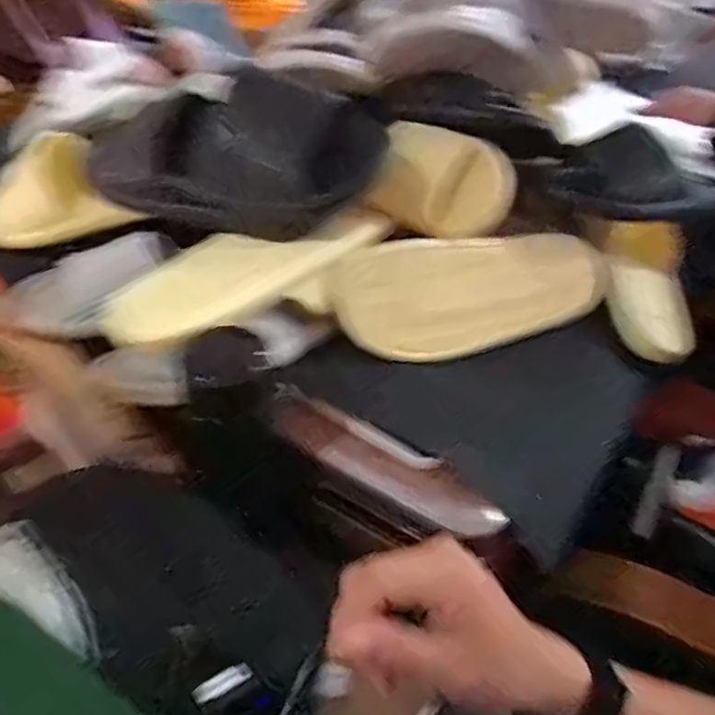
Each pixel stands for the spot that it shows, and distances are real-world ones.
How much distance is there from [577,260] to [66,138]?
20.66 inches

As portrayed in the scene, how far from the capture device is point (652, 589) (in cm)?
55.1

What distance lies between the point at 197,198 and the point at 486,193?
254 mm

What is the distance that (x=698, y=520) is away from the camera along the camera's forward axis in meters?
0.699

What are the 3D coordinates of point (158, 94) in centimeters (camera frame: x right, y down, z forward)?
(-29.0, -38.7, 91.6)

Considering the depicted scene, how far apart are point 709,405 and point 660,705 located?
0.556 m

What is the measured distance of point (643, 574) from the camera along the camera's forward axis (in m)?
0.566

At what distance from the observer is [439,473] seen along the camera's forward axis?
465mm

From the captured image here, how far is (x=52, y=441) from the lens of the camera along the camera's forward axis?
524 mm

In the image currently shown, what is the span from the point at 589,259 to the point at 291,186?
30.2 centimetres

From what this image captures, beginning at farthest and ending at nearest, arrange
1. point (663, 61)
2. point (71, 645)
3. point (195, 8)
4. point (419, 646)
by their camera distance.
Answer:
point (195, 8), point (663, 61), point (71, 645), point (419, 646)

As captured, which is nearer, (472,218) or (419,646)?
(419,646)

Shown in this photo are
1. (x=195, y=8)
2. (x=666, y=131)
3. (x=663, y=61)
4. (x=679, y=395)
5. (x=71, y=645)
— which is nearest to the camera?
(x=71, y=645)

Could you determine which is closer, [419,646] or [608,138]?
[419,646]

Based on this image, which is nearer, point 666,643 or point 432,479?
point 432,479

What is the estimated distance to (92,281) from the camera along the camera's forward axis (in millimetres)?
589

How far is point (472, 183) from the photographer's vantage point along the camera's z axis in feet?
1.776

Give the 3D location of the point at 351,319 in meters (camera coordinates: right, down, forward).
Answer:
(-0.004, -0.033, 0.528)

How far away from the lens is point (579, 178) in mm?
564

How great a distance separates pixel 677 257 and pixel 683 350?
184 mm

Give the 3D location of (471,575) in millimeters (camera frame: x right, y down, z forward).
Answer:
(56, 106, 307)

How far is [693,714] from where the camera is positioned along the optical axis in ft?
1.240

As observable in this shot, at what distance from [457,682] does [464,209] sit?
0.380 meters
